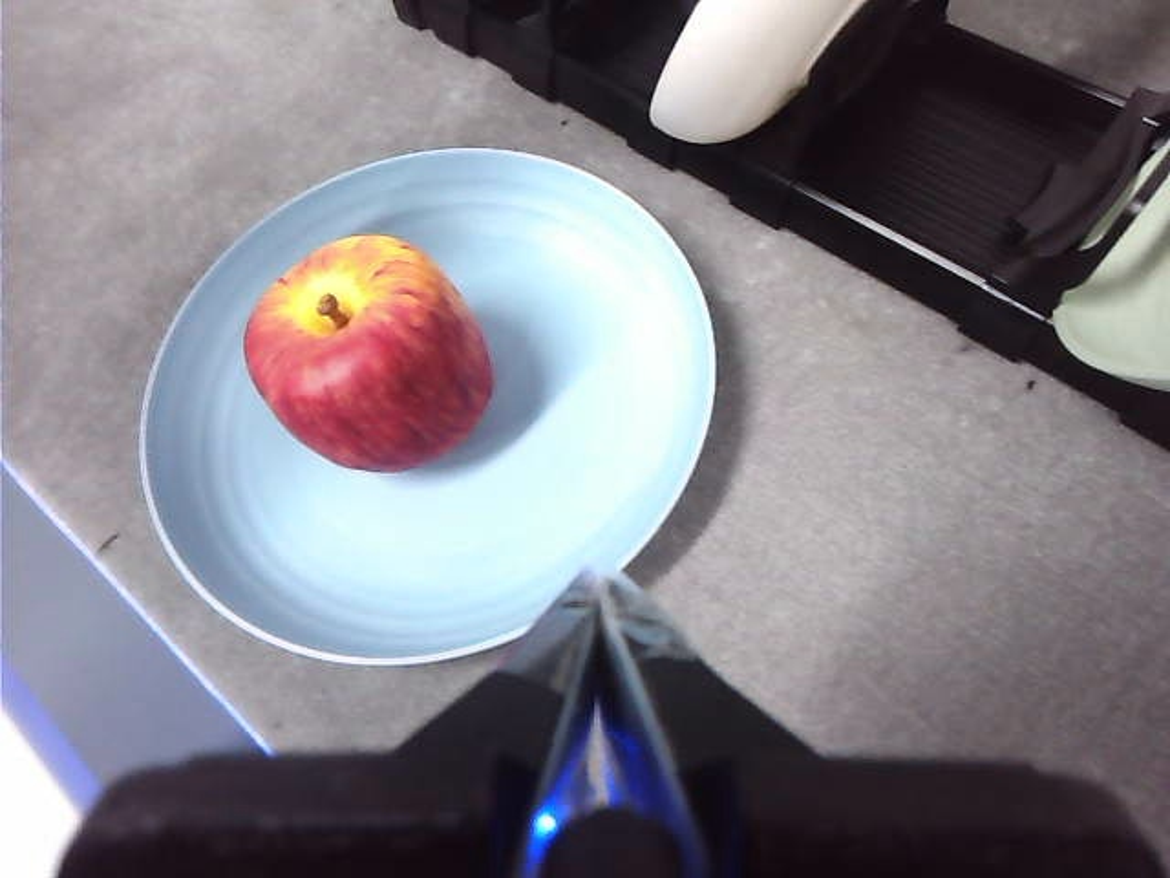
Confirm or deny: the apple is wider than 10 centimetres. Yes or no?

no

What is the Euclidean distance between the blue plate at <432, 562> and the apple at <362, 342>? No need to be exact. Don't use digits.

eight centimetres

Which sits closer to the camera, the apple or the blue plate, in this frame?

the apple

